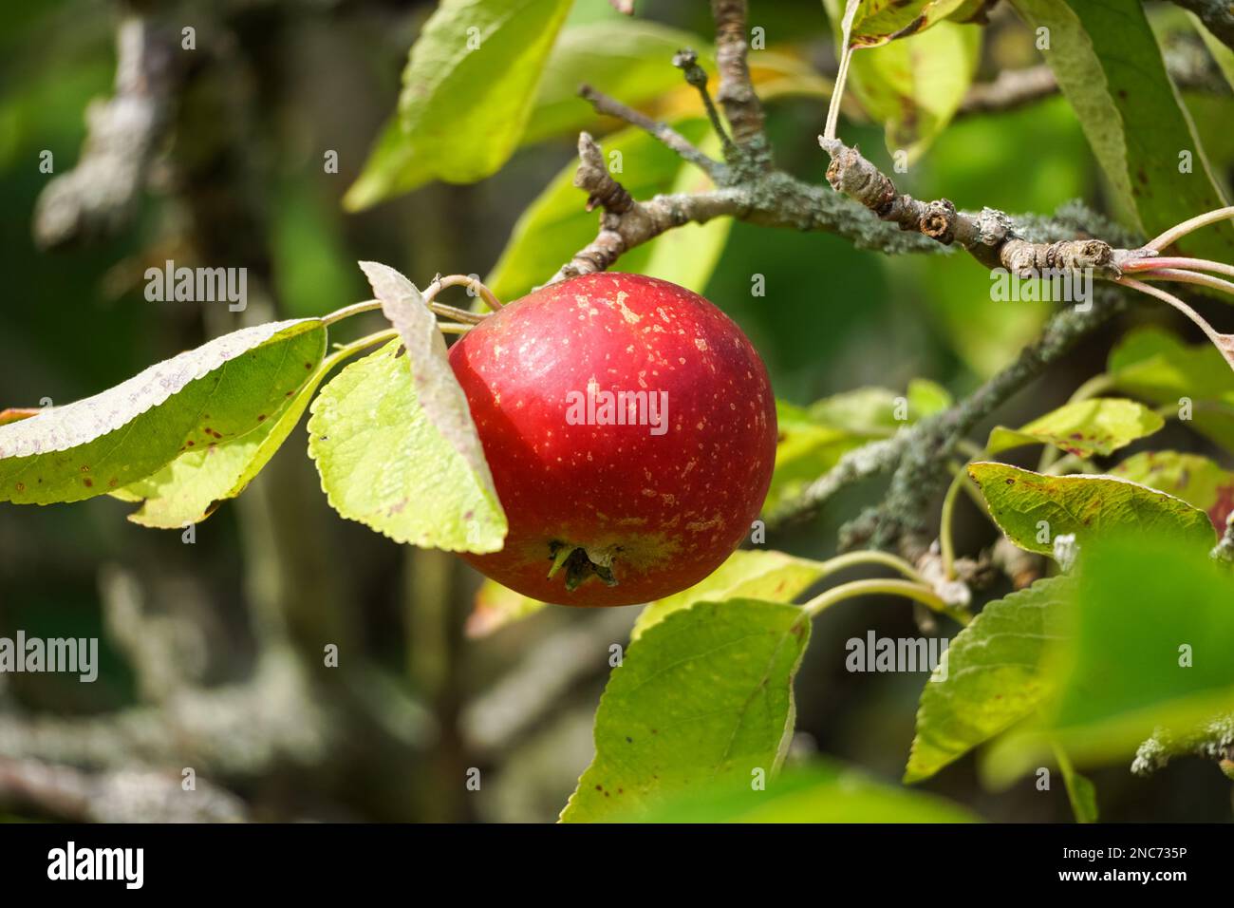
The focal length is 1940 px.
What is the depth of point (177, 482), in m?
0.396
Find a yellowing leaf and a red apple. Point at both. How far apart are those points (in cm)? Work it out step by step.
Yellowing leaf: pixel (1080, 506), depth ≈ 37.8 cm
Red apple: pixel (616, 436), depth ≈ 35.6 cm
Gap in the image plane ≈ 9.1 cm
Depth gap = 37.8 - 35.6 = 2.2 cm
Straight-line distance = √(gap in the image plane² + depth gap²) = √(9.1² + 2.2²) = 9.4 cm
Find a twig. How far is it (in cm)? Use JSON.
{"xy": [966, 226], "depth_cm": 38.4}
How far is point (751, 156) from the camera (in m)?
0.438
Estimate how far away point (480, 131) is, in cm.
49.6
